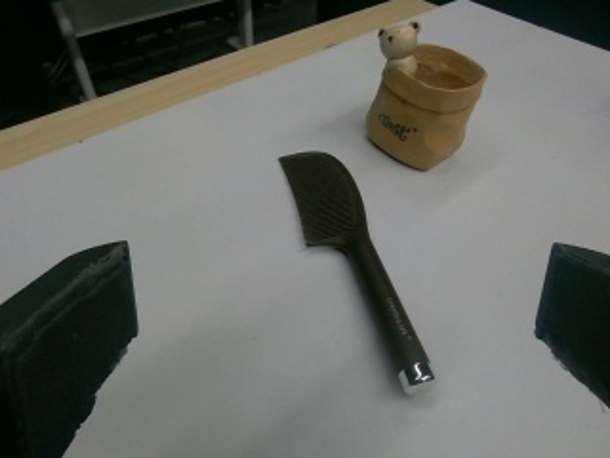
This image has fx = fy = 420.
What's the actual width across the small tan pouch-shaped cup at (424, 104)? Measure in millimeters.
It measures about 73 mm.
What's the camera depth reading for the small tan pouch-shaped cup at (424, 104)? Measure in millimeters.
The depth is 313 mm.
